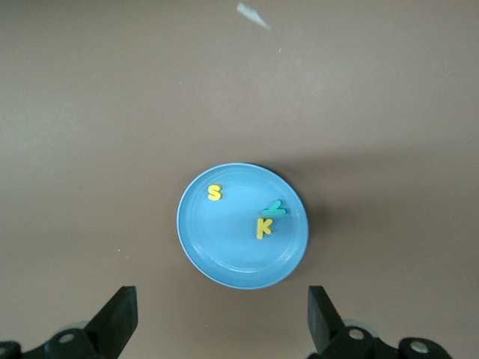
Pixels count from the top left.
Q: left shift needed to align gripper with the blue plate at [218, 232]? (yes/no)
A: Yes
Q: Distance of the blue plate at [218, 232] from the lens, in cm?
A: 45.5
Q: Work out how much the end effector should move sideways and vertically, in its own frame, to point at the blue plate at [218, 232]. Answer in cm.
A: 2.6 to the left, 4.1 down
